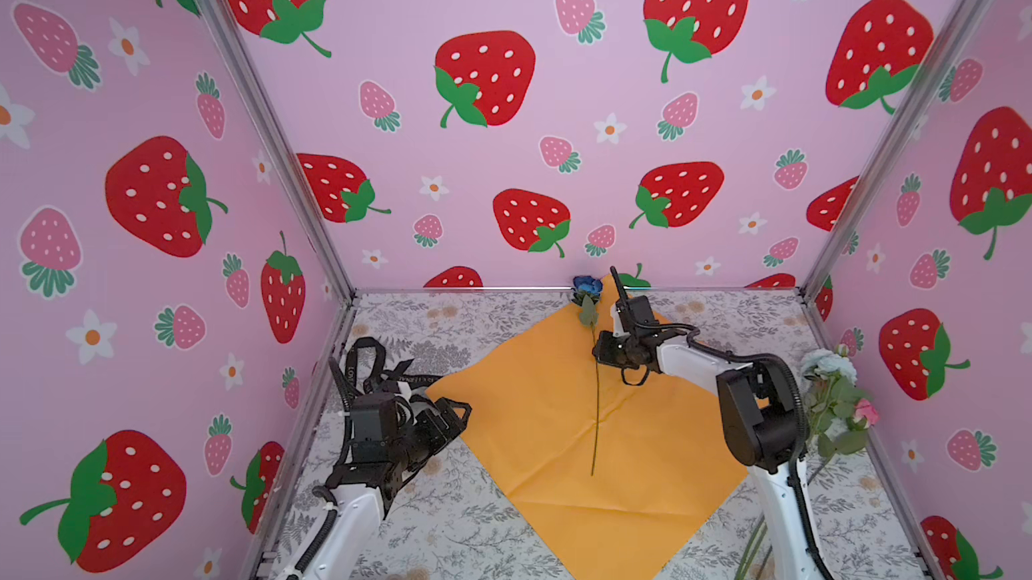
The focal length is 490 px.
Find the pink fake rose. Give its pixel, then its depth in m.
(865, 415), 0.961 m
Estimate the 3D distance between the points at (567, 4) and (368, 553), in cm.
98.5
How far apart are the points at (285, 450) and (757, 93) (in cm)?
116.9
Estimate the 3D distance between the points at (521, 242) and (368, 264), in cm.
38.9
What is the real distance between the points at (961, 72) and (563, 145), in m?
0.693
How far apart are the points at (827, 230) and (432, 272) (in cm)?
96.2
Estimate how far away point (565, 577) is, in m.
0.816
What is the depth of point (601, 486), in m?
0.918
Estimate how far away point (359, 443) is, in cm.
66.6
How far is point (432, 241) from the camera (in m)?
1.170
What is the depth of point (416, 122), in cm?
95.2
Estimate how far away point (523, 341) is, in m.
1.148
